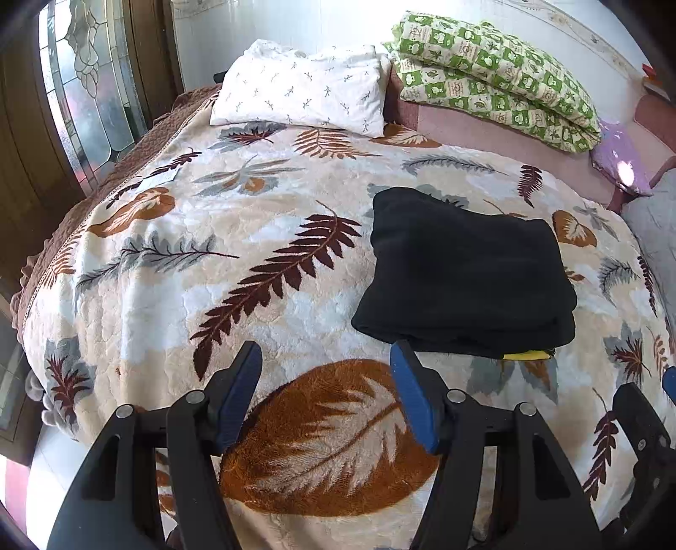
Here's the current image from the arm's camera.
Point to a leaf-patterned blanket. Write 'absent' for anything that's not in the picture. (211,237)
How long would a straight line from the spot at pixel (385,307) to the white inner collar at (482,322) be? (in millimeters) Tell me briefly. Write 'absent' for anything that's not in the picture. absent
